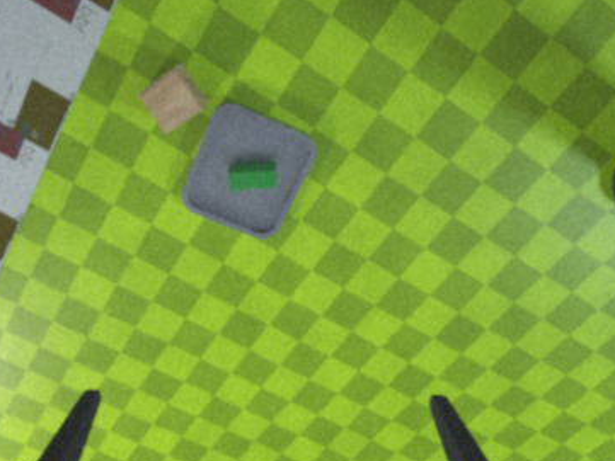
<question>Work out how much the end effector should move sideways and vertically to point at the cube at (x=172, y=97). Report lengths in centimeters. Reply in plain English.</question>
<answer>The lateral and vertical move bringing the gripper in line with the cube at (x=172, y=97) is 7.1 centimetres to the left and 3.4 centimetres up.</answer>
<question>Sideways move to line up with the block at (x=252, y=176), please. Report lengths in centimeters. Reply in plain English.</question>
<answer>The side-to-side move that centers the gripper on the block at (x=252, y=176) is 1.1 centimetres to the left.</answer>
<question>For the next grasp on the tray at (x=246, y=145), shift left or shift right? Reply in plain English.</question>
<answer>Relative to the gripper, the tray is on the left.</answer>
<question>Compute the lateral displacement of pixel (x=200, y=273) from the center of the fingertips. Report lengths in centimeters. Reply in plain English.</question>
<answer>With respect to the gripper tips, the lateral displacement of pixel (x=200, y=273) is 6.3 centimetres to the left.</answer>
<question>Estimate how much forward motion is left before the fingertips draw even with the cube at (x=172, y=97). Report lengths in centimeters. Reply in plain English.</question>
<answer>In the gripper's forward direction, the gap from the tips to the cube at (x=172, y=97) measures 28.4 centimetres.</answer>
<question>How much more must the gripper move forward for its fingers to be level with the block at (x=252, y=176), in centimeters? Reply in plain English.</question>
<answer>Moving straight along its axis, the tool tip reaches the level of the block at (x=252, y=176) after 29.8 centimetres.</answer>
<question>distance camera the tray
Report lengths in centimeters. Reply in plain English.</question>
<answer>The camera depth at the tray is 43.3 centimetres.</answer>
